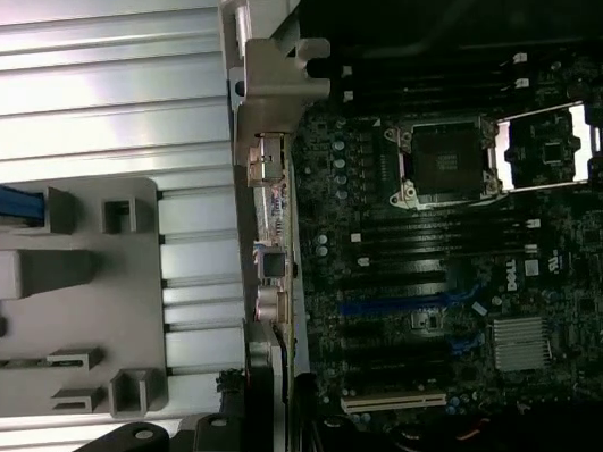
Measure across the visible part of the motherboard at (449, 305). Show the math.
Physical span ≈ 25.2 cm
Opposite edges: (449, 116), (449, 415)
Apparent span = 415 - 116 = 299 px
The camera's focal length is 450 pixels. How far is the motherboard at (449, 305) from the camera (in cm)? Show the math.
Distance = focal length × physical span / apparent span = 450 × 25.2 / 299 = 37.9 cm
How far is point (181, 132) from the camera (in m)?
0.397
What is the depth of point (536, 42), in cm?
36.6
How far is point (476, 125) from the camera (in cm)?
37.5
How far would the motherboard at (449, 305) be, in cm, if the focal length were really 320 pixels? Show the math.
Distance = focal length × physical span / apparent span = 320 × 25.2 / 299 = 27.0 cm
